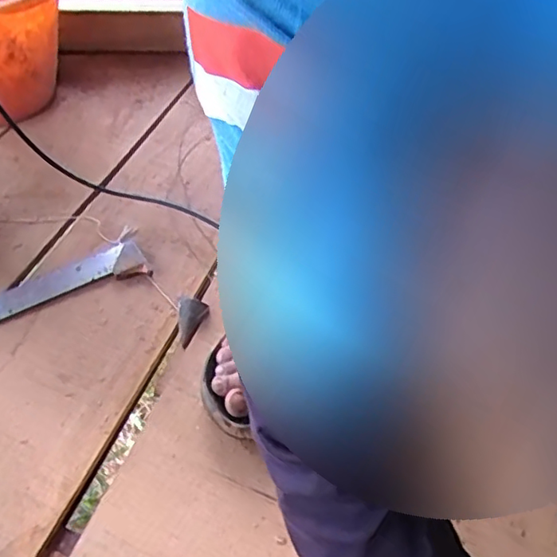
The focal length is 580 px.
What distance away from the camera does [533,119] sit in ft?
0.669

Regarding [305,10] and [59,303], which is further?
[59,303]

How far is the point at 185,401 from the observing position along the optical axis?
575 millimetres

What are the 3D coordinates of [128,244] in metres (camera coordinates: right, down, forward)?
(-0.182, -0.041, 0.690)

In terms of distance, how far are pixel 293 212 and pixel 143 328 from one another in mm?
448

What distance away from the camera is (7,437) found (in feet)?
1.735

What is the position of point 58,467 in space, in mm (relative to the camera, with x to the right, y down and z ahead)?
(-204, 175, 516)

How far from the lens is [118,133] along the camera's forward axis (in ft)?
2.733

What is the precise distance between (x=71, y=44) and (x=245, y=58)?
0.841 m

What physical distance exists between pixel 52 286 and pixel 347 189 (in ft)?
1.680

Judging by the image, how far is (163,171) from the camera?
30.88 inches

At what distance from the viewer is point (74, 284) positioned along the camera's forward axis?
2.131ft

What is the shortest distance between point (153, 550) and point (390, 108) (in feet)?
1.397

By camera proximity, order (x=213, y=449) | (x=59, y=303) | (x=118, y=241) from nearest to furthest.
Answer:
(x=213, y=449)
(x=59, y=303)
(x=118, y=241)

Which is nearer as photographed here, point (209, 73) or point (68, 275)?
point (209, 73)

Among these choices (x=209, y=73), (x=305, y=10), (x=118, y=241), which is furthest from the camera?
(x=118, y=241)

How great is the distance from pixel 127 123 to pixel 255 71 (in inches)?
27.57

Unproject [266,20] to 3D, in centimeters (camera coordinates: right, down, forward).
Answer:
(-0.4, -8.3, 19.2)

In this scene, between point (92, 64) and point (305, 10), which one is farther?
point (92, 64)

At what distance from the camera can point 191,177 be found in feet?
2.582

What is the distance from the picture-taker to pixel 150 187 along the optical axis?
0.769 meters

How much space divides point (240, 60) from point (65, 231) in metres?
0.557

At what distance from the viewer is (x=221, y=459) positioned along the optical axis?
0.536 meters
